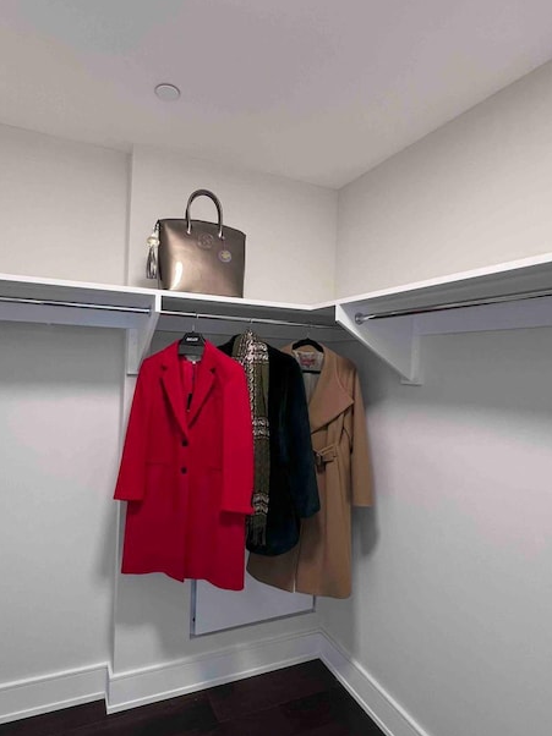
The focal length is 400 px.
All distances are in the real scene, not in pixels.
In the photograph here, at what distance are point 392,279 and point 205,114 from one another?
1.01m

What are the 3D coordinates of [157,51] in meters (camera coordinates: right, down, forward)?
(-0.37, -0.97, 1.21)

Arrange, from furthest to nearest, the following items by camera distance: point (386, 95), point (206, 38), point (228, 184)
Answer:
1. point (228, 184)
2. point (386, 95)
3. point (206, 38)

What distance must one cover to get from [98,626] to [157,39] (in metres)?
2.23

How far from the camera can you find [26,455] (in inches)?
61.0

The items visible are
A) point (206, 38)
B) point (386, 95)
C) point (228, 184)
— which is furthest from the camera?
point (228, 184)

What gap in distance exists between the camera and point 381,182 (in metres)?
1.90

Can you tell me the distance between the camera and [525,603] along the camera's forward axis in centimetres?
132

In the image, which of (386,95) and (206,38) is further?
(386,95)

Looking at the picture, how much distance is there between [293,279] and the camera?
2.03 metres

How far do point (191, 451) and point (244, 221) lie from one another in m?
1.09

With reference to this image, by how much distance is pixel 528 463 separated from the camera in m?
1.33

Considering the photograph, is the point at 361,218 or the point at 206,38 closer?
the point at 206,38

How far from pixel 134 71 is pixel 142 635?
2184 millimetres

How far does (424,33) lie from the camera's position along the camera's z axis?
121cm

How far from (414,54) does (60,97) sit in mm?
1192

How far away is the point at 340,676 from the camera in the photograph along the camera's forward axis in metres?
1.96

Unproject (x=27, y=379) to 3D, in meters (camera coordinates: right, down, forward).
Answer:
(-1.03, 0.05, 1.55)

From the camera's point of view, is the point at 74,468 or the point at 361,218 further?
the point at 361,218

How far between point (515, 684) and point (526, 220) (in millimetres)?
1438

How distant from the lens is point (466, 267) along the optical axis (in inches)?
60.2

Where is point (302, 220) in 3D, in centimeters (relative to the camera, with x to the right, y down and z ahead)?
(12, -74, 206)

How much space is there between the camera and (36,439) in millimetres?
1567
